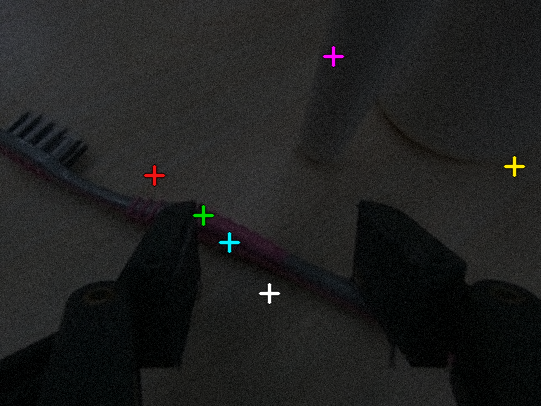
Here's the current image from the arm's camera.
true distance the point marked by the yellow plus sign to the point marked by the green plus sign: 12 centimetres
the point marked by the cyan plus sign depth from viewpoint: 11 centimetres
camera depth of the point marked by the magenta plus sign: 9 centimetres
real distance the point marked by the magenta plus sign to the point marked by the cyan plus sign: 6 centimetres
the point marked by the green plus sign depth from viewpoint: 10 centimetres
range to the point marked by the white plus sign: 12 centimetres
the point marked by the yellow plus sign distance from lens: 15 centimetres
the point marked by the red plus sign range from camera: 13 centimetres
